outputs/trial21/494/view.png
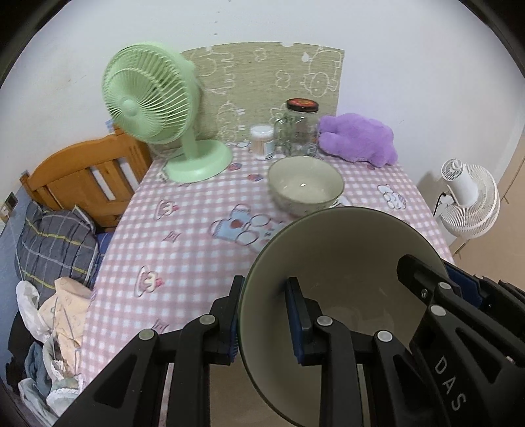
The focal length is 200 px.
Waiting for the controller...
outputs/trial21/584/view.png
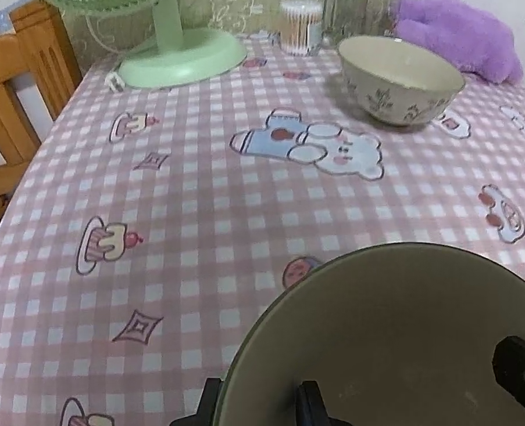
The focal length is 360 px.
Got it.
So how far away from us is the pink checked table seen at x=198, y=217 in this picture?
26.5 cm
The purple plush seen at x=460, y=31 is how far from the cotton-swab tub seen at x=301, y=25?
23.7 cm
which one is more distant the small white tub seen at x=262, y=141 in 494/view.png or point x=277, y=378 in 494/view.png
the small white tub seen at x=262, y=141 in 494/view.png
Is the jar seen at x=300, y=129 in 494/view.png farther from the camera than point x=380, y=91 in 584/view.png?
yes
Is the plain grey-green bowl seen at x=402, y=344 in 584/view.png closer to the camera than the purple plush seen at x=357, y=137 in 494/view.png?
yes
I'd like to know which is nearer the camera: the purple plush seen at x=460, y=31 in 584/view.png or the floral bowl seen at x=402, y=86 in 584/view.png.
the floral bowl
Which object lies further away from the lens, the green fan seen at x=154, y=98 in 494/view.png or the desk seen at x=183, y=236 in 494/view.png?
the desk
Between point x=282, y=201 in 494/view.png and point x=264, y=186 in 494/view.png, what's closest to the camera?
point x=282, y=201 in 494/view.png
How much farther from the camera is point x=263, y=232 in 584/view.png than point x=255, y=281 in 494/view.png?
15.8 cm
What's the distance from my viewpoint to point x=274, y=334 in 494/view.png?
10.5 cm
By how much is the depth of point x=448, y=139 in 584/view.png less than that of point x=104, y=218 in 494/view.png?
39.3 cm
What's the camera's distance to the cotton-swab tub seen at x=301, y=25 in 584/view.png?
43.0 cm
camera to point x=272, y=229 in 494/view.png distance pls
34.0 cm
